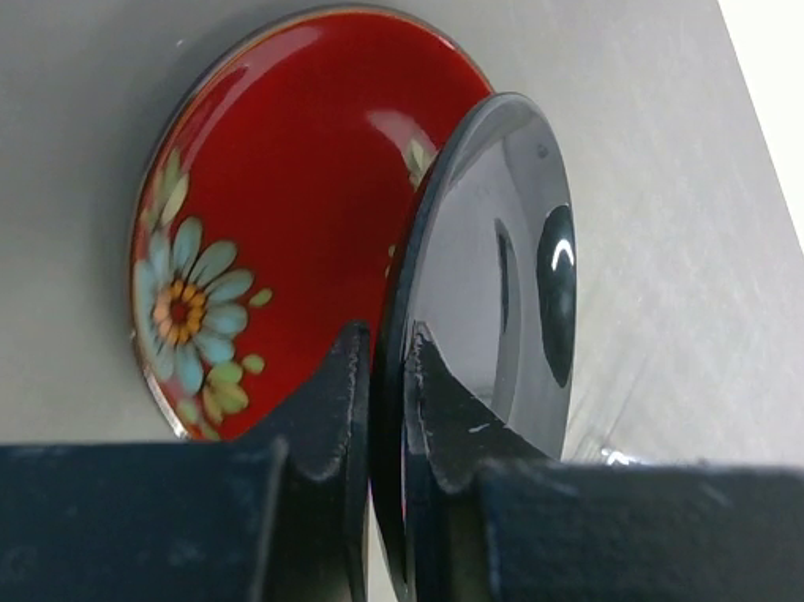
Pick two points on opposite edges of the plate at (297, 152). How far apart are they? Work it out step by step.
True size ≈ 14.0 cm
Opposite edges: (175, 430), (376, 8)
Size in pixels = √((376 − 175)² + (430 − 8)²) = 467 px
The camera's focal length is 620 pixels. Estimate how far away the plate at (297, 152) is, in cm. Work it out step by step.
Distance = focal length × true size ÷ size in pixels = 620 × 14.0 ÷ 467 = 18.6 cm
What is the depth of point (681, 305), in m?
0.402
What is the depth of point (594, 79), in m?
0.299
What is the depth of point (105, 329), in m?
0.173
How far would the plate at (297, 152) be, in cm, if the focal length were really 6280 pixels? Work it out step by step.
Distance = focal length × true size ÷ size in pixels = 6280 × 14.0 ÷ 467 = 188.3 cm
